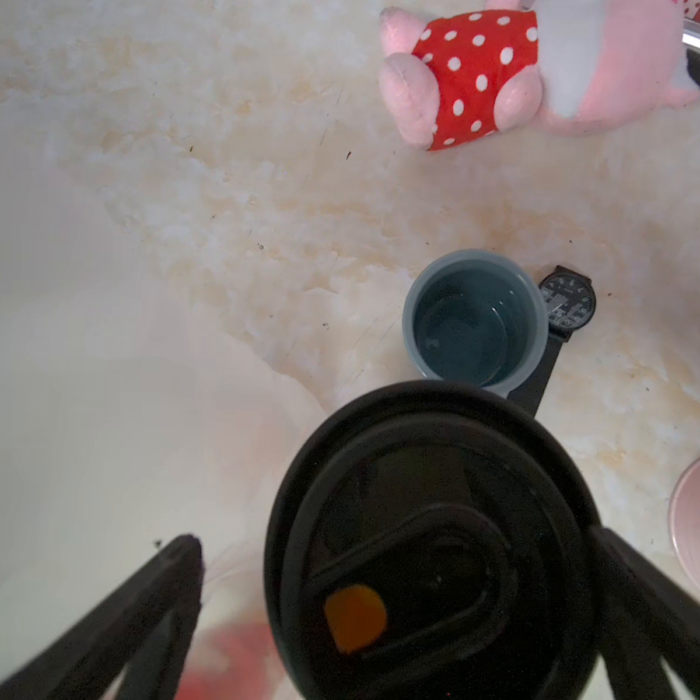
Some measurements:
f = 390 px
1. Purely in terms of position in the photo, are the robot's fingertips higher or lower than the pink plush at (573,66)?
lower
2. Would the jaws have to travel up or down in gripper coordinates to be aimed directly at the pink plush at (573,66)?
up
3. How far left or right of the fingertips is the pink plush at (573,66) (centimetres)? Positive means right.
+10.4
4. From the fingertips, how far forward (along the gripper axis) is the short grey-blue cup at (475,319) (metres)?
0.185
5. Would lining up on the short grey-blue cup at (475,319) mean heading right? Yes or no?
yes
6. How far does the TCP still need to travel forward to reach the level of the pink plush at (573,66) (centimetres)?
20.6
